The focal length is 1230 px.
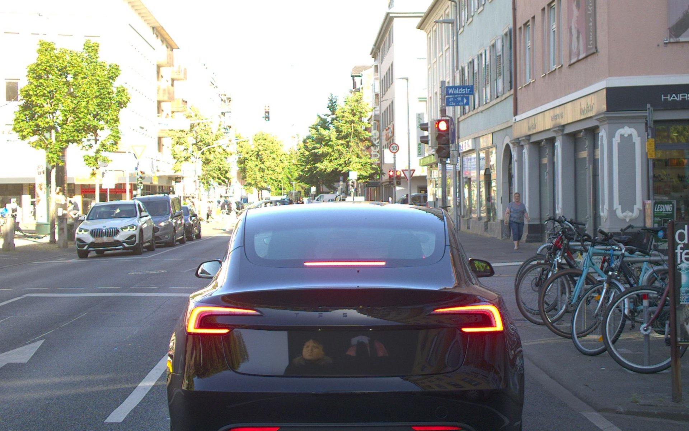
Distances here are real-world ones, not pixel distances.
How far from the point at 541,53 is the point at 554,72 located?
10.2 feet

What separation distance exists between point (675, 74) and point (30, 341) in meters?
17.8

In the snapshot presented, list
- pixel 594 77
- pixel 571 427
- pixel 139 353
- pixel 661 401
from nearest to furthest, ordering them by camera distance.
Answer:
pixel 571 427
pixel 661 401
pixel 139 353
pixel 594 77

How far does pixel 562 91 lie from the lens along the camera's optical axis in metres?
33.7

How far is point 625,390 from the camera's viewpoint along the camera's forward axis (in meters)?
9.59

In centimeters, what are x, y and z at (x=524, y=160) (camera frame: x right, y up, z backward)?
(583, 163, -3932)

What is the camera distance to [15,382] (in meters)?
10.0

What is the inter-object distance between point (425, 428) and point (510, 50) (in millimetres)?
37637

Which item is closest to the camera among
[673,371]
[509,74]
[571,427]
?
[571,427]

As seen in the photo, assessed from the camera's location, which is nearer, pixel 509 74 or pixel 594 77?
pixel 594 77

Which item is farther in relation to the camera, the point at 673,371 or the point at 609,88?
the point at 609,88

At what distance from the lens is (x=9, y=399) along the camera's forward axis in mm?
9138

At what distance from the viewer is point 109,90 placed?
51974 mm

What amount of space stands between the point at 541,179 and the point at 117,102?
21698 millimetres

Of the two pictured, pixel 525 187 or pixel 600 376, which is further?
pixel 525 187

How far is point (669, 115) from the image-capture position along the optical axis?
2691 centimetres

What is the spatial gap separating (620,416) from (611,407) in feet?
1.15

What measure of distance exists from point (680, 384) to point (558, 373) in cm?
112

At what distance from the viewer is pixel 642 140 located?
2702 centimetres

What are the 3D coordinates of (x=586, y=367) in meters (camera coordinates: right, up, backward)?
(2.11, -1.35, -10.64)

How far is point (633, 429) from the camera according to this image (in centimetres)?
794

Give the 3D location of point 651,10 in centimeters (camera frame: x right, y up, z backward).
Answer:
(680, 436, -2701)

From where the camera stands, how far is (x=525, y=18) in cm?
3931
